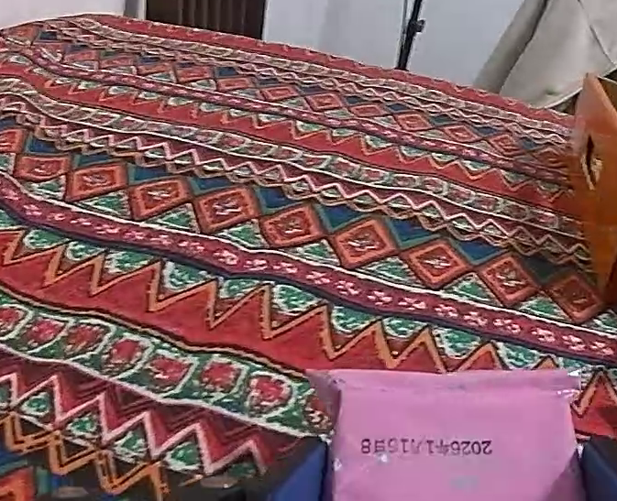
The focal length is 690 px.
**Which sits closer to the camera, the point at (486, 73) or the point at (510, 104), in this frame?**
the point at (510, 104)

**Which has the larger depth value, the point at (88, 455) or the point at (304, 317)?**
the point at (304, 317)

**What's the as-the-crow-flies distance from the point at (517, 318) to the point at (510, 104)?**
0.360m

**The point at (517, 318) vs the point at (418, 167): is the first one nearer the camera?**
yes

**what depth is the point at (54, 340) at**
0.238m

